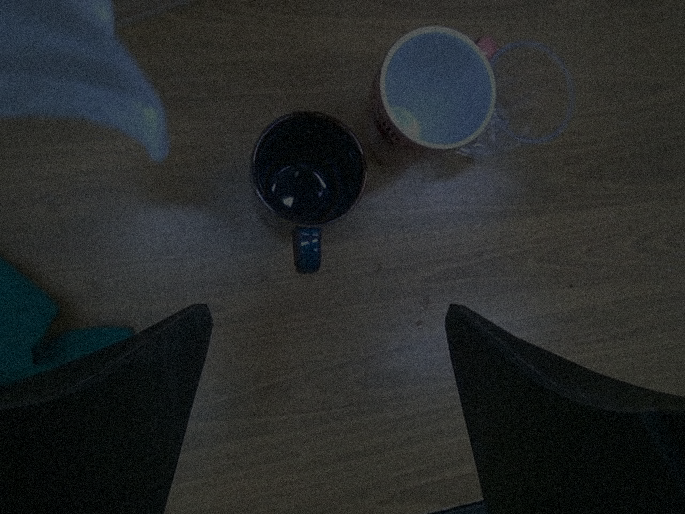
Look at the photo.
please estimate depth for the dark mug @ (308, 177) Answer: 11.5 inches
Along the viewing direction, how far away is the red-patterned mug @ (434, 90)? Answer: 10.7 inches
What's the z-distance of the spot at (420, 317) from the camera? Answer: 12.6 inches
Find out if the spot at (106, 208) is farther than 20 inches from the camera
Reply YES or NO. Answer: NO
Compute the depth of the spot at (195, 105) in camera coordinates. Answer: 11.4 inches
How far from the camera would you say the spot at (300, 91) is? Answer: 11.9 inches
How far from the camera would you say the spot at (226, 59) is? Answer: 11.6 inches
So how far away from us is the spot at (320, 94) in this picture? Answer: 12.1 inches
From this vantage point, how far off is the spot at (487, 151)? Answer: 12.7 inches
